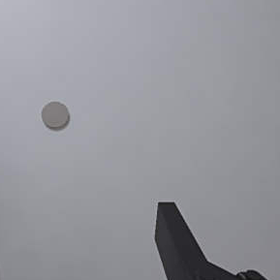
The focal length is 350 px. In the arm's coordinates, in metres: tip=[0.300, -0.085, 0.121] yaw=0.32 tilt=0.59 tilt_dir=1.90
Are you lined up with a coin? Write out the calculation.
Coin: pixel (54, 114)
Going straight down, the gripper lands at: (69, 221)
Error right in the image ≈ -0.012 m
Error up in the image ≈ 0.087 m
Image right, in the arm's axes = (cos(yaw), sin(yaw)) = (cos(0.32), sin(0.32)) = (0.949, 0.315)
Image up, in the arm's axes = (-sin(yaw), cos(yaw)) = (-0.315, 0.949)
Move = error right × image right + error up × image up = -0.012 × (0.949, 0.315) + 0.087 × (-0.315, 0.949) = (-0.039, 0.079) m
Goal = tip + move = (0.300, -0.085) + (-0.039, 0.079) = (0.261, -0.006) m
Distance to move = √((-0.039)² + 0.079²) = 0.088 m
Lined up (within 0.02 m)? 0.088 ≥ 0.02, so no
